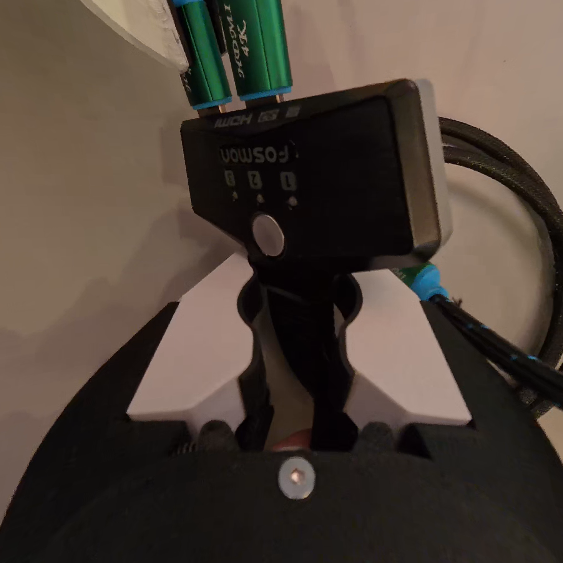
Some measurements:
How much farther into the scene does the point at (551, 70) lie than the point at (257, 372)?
The point at (551, 70) sits 7.2 centimetres further back.
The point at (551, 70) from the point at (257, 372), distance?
Close to 20.9 centimetres.
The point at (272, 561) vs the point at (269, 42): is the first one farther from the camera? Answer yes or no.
no
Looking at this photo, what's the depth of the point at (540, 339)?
Maybe 14.5 centimetres.
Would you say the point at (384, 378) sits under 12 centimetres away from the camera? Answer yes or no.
yes
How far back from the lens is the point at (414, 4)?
That's 15.4 centimetres.
